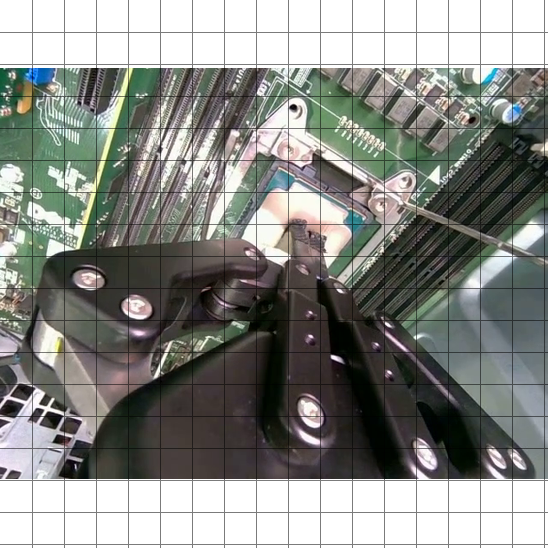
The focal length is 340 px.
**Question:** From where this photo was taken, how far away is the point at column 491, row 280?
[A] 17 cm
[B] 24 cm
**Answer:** [A]

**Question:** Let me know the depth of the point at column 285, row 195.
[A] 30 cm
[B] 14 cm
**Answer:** [B]

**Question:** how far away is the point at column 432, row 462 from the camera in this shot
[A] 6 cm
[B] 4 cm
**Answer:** [A]

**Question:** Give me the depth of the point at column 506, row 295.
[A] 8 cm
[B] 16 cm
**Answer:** [B]

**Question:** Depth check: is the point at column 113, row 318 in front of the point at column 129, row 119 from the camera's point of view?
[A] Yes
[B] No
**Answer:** [A]

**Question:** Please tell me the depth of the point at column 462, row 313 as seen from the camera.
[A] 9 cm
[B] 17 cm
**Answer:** [B]

